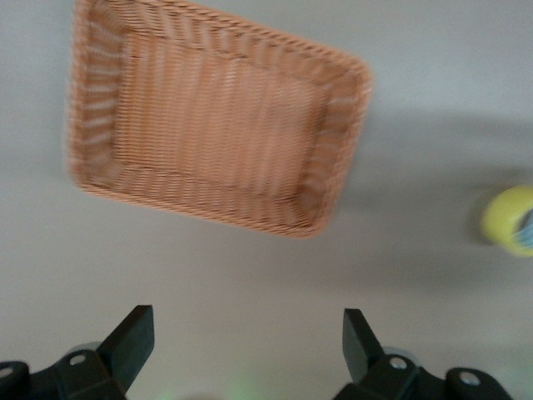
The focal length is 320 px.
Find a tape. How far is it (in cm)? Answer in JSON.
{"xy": [510, 220], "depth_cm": 51.6}
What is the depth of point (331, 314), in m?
0.592
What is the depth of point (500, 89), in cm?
48.0
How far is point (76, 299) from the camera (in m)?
0.526
